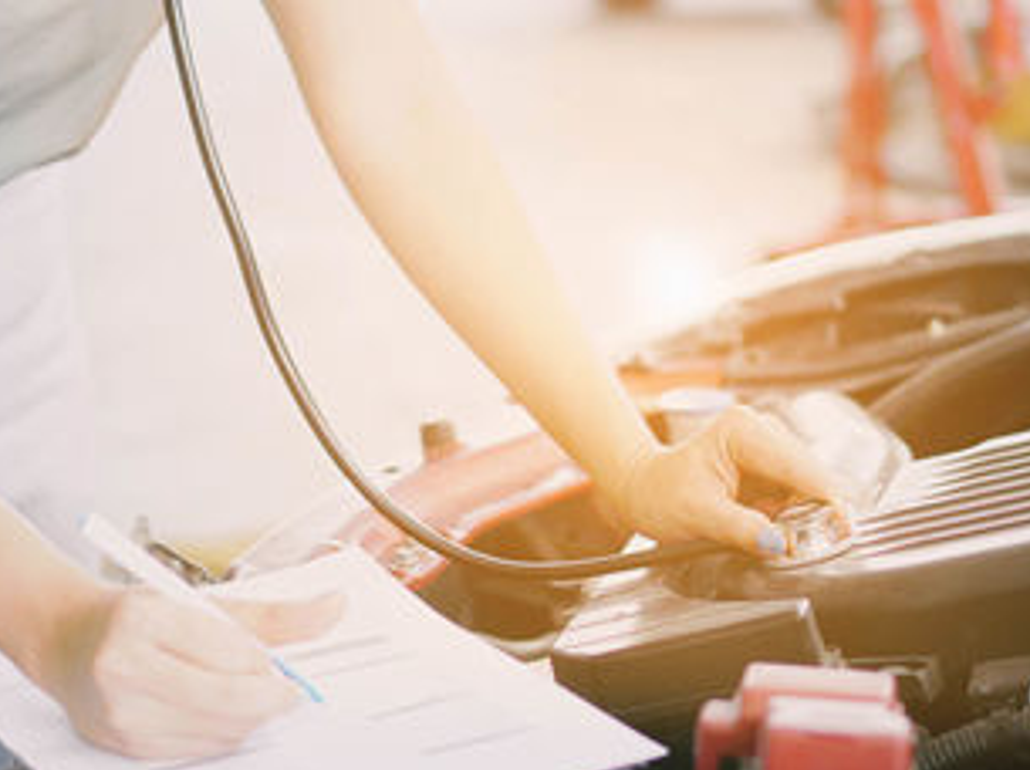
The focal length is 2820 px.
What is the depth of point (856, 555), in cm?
116.5
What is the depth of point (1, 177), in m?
1.453
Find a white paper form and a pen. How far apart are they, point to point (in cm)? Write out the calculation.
White paper form: at (329, 748), depth ≈ 109.0 cm
Pen: at (167, 582), depth ≈ 113.3 cm
Gap across the image ≈ 9.2 cm
Depth gap = 113.3 - 109.0 = 4.3 cm
Straight-line distance = √(gap across the image² + depth gap²) = √(9.2² + 4.3²) = 10.2 cm
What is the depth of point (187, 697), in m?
1.061
